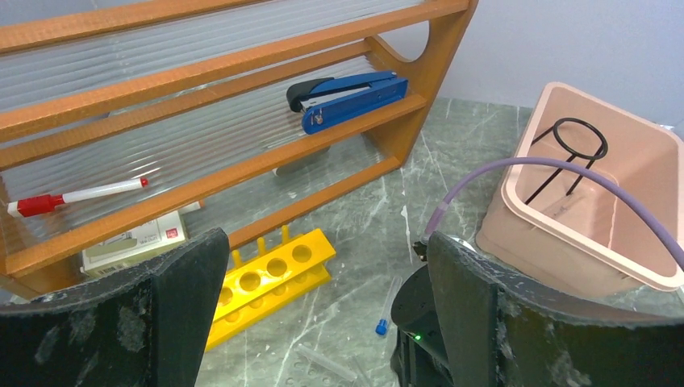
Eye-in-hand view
Question: Would shifting the blue stapler at [348, 94] to the left, in the camera's view, reduce its clearance from the red-capped white marker at [77, 196]?
Answer: Yes

Question: Suppose the blue stapler at [348, 94] gets towed away from the red-capped white marker at [77, 196]. Which side of the blue stapler at [348, 94] is at the back, right or left?
Answer: Left

Question: If the items were numbered upward starting from the bottom of the picture, which of the red-capped white marker at [77, 196] or the blue stapler at [348, 94] gets the larger number?
Answer: The blue stapler

